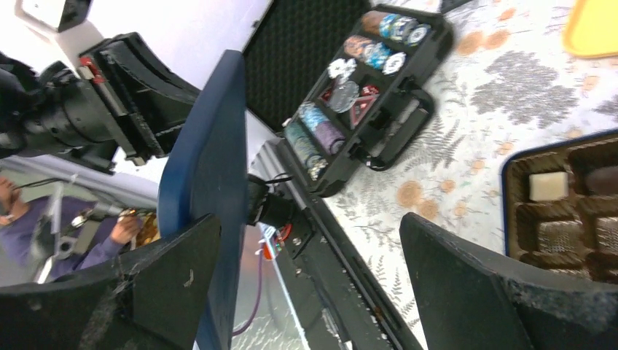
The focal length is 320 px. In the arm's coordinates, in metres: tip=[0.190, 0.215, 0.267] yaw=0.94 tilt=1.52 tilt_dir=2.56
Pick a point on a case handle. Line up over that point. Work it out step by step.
Case handle: at (378, 163)
Where the gripper would land: (529, 306)
Gap right in the picture ≈ -0.119 m
Gap up in the picture ≈ 0.224 m
Picture right, in the arm's axes = (cos(yaw), sin(yaw)) = (cos(0.94), sin(0.94)) = (0.590, 0.808)
Picture up, in the arm's axes = (-sin(yaw), cos(yaw)) = (-0.808, 0.590)
Move = gap right * picture right + gap up * picture up = -0.119 * (0.590, 0.808) + 0.224 * (-0.808, 0.590) = (-0.251, 0.036) m
Target = tip + move = (0.190, 0.215) + (-0.251, 0.036) = (-0.061, 0.251) m
Length of the move = sqrt((-0.251)^2 + 0.036^2) = 0.254 m
Lined up before the move (within 0.02 m)? 0.254 >= 0.02, so no
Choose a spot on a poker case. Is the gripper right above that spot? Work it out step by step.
Poker case: at (378, 138)
Where the gripper would land: (529, 306)
Gap right in the picture ≈ -0.115 m
Gap up in the picture ≈ 0.275 m
Picture right, in the arm's axes = (cos(yaw), sin(yaw)) = (cos(0.94), sin(0.94)) = (0.590, 0.808)
Picture up, in the arm's axes = (-sin(yaw), cos(yaw)) = (-0.808, 0.590)
Move = gap right * picture right + gap up * picture up = -0.115 * (0.590, 0.808) + 0.275 * (-0.808, 0.590) = (-0.290, 0.069) m
Target = tip + move = (0.190, 0.215) + (-0.290, 0.069) = (-0.100, 0.284) m
Length of the move = sqrt((-0.290)^2 + 0.069^2) = 0.298 m
Lined up (within 0.02 m)? 0.298 >= 0.02, so no
